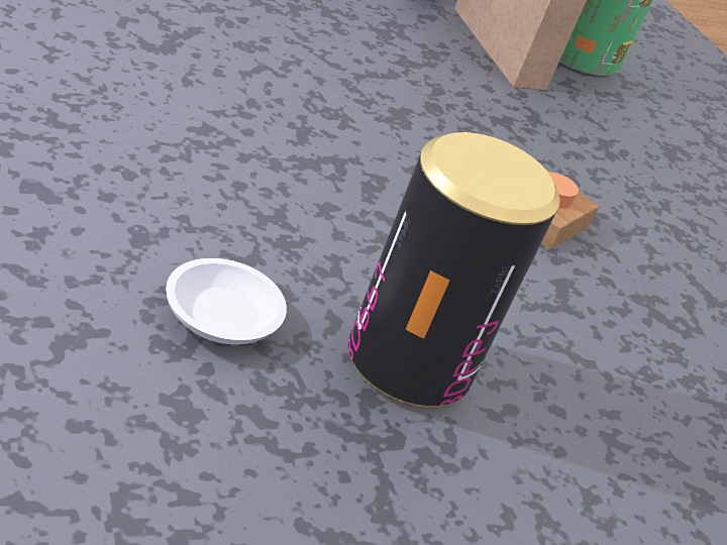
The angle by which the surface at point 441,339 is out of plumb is 0 deg.
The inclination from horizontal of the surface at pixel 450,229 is 90 deg.
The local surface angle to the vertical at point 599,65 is 0 deg.
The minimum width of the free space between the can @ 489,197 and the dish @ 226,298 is 3.4 cm.
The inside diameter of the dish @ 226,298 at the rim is 5.1 cm.
